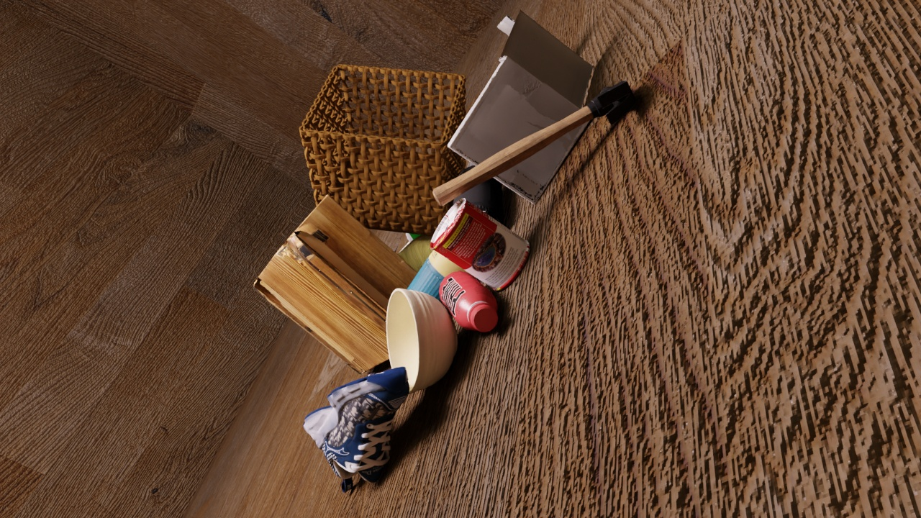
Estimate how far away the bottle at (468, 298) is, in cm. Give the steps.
Edges: (449, 274), (491, 331)
Actual size parallel to the image plane ≈ 9.9 cm
Apparent size = √((491 − 449)² + (331 − 274)²) = 71 px
Focal length ≈ 660 px
Distance from the camera = focal length × actual size / apparent size = 660 × 9.9 / 71 = 92.0 cm
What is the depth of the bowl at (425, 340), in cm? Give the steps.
Edges: (412, 290), (412, 392)
Actual size parallel to the image plane ≈ 14.8 cm
Apparent size = 392 − 290 = 102 px
Distance from the camera = focal length × actual size / apparent size = 660 × 14.8 / 102 = 95.8 cm
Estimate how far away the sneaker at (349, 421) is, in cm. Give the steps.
Edges: (306, 431), (405, 369)
Actual size parallel to the image plane ≈ 16.7 cm
Apparent size = √((405 − 306)² + (431 − 369)²) = 117 px
Distance from the camera = focal length × actual size / apparent size = 660 × 16.7 / 117 = 94.2 cm
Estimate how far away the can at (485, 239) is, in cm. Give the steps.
Edges: (442, 219), (520, 271)
Actual size parallel to the image plane ≈ 13.5 cm
Apparent size = √((520 − 442)² + (271 − 219)²) = 94 px
Distance from the camera = focal length × actual size / apparent size = 660 × 13.5 / 94 = 94.8 cm
